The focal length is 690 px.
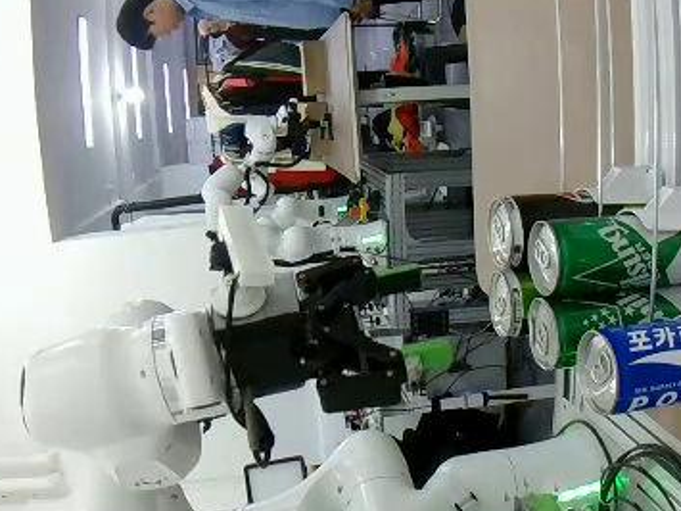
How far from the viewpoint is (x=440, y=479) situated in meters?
0.933

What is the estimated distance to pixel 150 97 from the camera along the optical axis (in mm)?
6181

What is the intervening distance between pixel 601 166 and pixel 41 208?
154.96 inches

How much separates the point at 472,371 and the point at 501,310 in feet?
10.486

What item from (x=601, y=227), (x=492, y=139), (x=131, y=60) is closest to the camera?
(x=601, y=227)

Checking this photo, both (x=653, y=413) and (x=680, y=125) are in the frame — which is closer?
(x=680, y=125)

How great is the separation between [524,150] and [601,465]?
0.481 m

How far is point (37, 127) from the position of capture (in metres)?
3.854

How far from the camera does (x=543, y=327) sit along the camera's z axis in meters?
0.473

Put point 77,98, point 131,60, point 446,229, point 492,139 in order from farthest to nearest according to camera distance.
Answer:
point 131,60 > point 77,98 > point 446,229 > point 492,139

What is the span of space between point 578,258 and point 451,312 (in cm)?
245.0

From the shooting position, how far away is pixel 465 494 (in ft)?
2.994

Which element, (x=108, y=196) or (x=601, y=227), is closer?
(x=601, y=227)

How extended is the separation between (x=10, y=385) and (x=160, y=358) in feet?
13.791

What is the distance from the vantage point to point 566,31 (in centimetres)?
69.0

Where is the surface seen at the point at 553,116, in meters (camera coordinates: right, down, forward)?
(0.236, -0.160, 0.745)

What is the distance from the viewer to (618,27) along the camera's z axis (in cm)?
58.5

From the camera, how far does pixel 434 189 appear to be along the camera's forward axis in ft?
9.393

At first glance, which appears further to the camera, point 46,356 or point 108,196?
point 108,196

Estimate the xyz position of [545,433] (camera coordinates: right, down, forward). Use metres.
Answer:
(0.961, 0.820, 3.069)

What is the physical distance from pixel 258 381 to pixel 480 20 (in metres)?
0.679

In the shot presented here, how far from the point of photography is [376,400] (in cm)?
49.7

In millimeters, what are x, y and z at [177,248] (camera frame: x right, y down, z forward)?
(-1011, -53, 4230)
